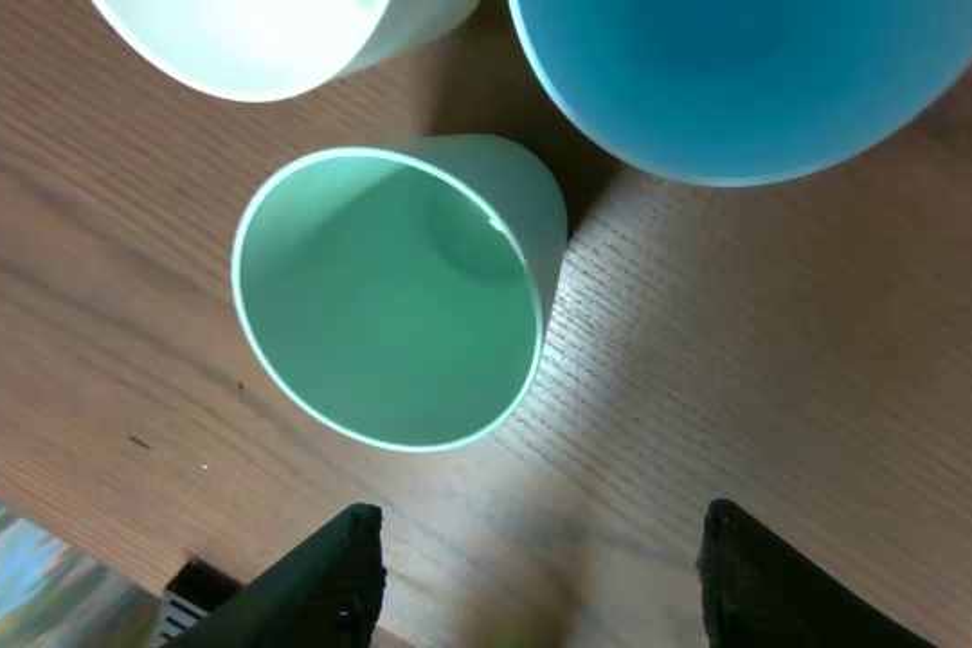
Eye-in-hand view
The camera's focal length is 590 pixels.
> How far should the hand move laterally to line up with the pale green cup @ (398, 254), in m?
Estimate: 0.042 m left.
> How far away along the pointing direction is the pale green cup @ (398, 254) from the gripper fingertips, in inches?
Roughly 4.5 in ahead of the tips.
